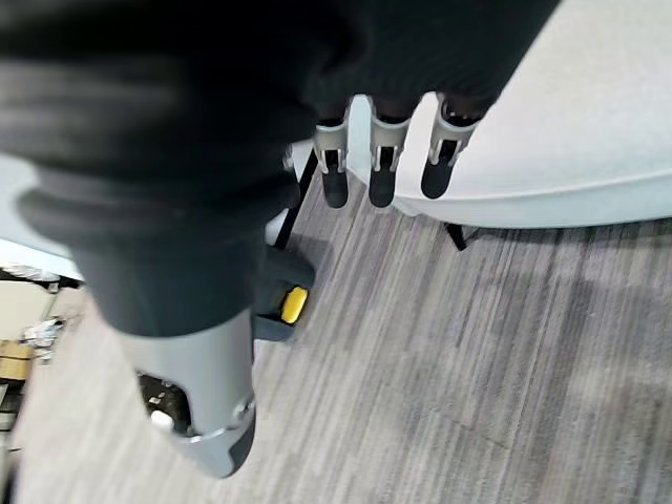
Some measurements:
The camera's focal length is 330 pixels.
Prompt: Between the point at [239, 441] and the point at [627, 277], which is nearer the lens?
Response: The point at [239, 441]

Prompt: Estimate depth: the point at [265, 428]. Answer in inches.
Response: Around 40.5 in

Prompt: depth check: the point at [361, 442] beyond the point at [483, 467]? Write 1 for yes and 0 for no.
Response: 1

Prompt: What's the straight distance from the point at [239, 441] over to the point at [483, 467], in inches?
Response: Around 27.2 in

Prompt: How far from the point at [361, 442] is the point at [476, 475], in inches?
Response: Around 10.4 in

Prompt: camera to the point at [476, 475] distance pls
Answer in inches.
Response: Around 23.9 in

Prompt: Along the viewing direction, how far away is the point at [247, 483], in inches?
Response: Around 39.4 in

